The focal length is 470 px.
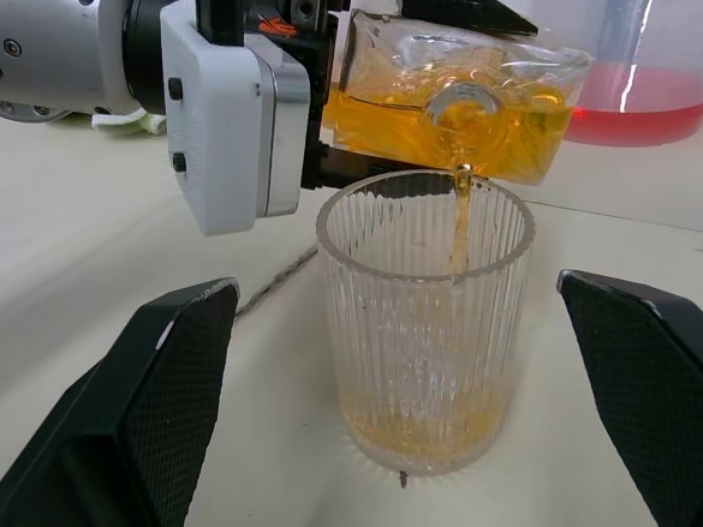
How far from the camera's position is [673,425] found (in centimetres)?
6.8

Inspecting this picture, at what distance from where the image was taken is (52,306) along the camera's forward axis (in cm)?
27.0

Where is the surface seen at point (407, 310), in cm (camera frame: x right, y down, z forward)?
(1.6, 1.3, 13.4)

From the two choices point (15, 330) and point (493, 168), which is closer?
point (493, 168)

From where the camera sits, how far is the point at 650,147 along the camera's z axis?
0.393 meters

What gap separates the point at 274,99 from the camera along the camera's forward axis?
0.364ft

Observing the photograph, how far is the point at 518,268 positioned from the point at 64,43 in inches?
6.30

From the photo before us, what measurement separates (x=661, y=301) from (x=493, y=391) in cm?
9.2

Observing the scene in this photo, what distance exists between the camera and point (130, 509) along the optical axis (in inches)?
2.42

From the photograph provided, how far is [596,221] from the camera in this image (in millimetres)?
301

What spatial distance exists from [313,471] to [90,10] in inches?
6.94

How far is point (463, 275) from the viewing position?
0.125 m

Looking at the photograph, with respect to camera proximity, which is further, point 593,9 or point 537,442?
point 593,9

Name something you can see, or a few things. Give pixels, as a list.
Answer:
- ribbed glass (424, 333)

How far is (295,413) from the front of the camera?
7.87 inches

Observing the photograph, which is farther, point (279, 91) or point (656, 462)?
point (279, 91)

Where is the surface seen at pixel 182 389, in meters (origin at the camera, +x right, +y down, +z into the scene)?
(-0.026, 0.019, 0.073)

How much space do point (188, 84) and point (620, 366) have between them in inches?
4.34
